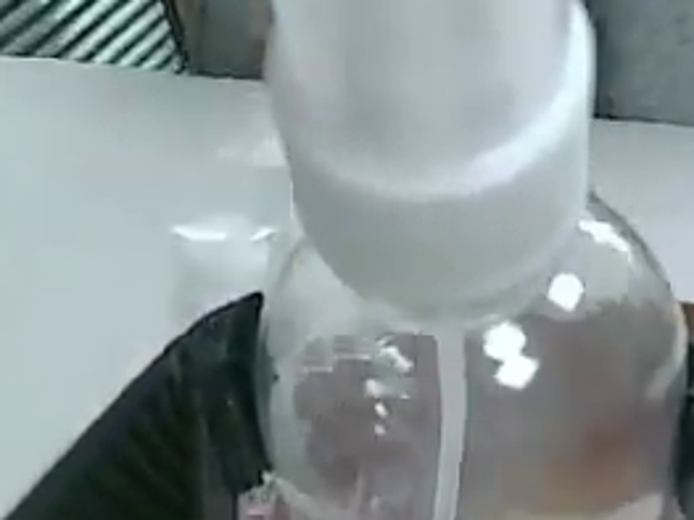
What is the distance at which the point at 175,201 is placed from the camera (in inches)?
19.30

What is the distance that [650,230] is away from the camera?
423 mm

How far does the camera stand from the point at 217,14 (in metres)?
0.545

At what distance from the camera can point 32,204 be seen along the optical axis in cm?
50.5

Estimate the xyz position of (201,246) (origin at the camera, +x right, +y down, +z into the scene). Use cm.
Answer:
(-5.5, -0.5, 46.1)

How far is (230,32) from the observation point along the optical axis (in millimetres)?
548

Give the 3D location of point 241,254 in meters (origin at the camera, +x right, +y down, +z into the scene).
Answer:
(-0.039, -0.002, 0.453)

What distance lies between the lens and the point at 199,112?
54.7 centimetres

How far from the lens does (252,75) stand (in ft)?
1.836

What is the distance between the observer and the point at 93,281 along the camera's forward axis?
1.492 ft

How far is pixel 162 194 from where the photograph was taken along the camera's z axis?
1.625ft
